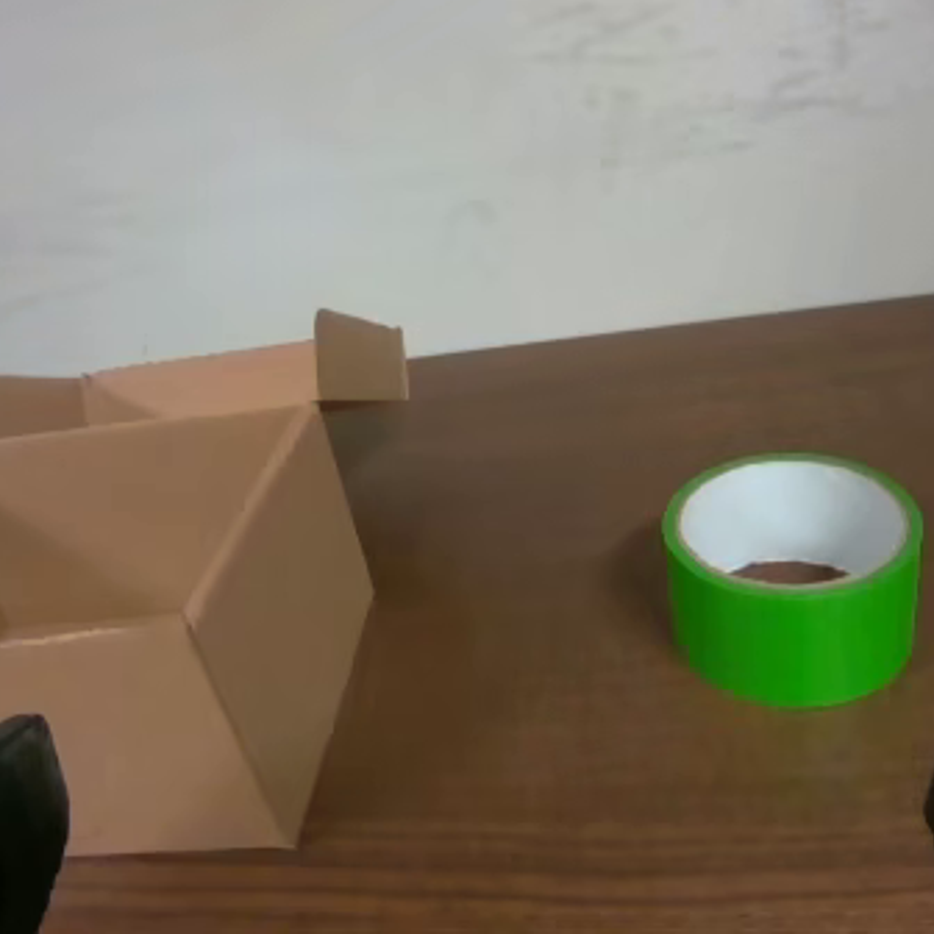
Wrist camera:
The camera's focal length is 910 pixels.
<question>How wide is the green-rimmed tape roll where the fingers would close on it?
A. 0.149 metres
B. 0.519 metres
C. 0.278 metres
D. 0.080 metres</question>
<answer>D</answer>
